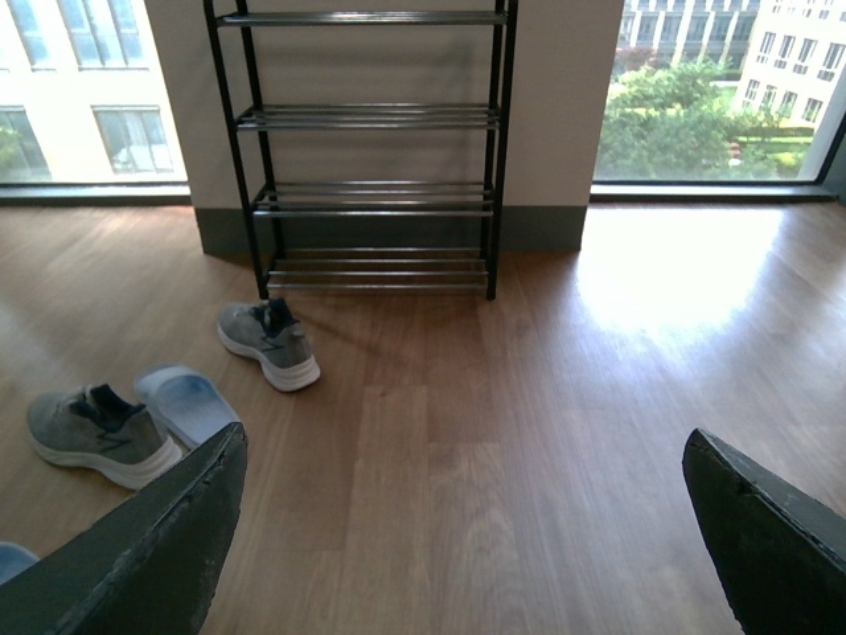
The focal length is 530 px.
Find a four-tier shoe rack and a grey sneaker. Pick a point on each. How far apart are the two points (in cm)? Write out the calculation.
Four-tier shoe rack: pixel (439, 195), depth ≈ 122.9 cm
Grey sneaker: pixel (83, 429), depth ≈ 68.2 cm
Gap across the image ≈ 65.1 cm
Depth gap = 122.9 - 68.2 = 54.7 cm
Total distance = √(gap across the image² + depth gap²) = √(65.1² + 54.7²) = 85.0 cm
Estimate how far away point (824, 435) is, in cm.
78.8
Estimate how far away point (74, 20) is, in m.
1.38
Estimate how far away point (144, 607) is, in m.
0.07
